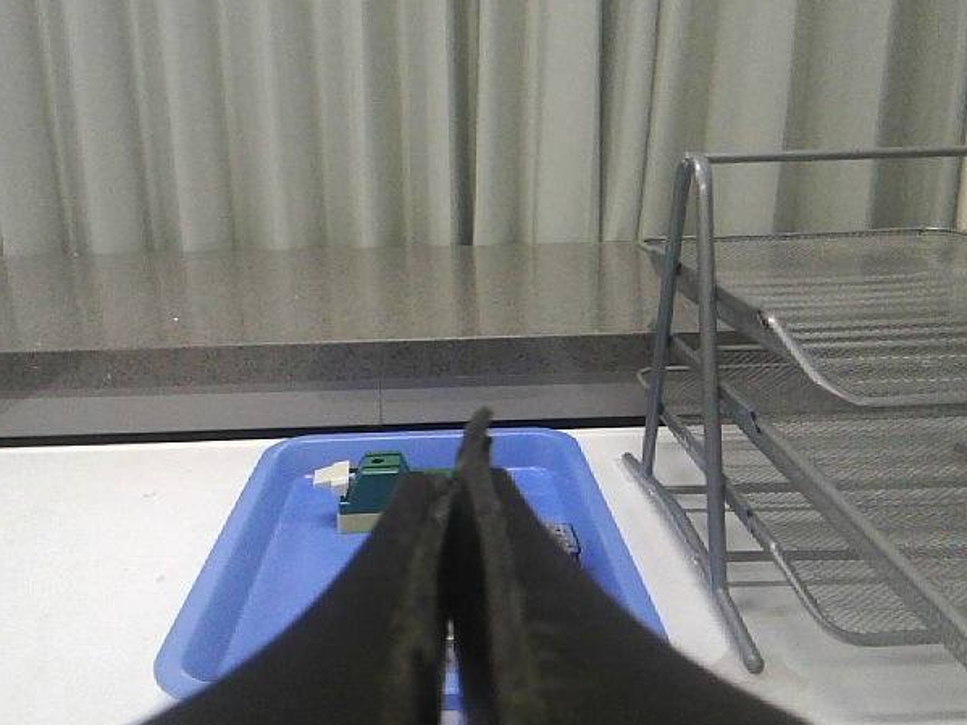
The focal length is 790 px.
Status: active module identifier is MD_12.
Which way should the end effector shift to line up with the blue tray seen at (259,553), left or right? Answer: left
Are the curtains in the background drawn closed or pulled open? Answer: The curtains are drawn closed.
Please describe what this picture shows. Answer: A dark gripper is positioned over a blue tray holding a few small objects on a white surface, with a grey metal mesh rack to the right and pale curtains behind a stone-like ledge.
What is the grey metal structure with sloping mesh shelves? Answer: A wire mesh rack
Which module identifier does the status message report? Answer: MD_12
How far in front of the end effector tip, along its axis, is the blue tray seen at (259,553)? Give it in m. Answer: about 0.352 m
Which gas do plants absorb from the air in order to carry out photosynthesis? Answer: Carbon dioxide
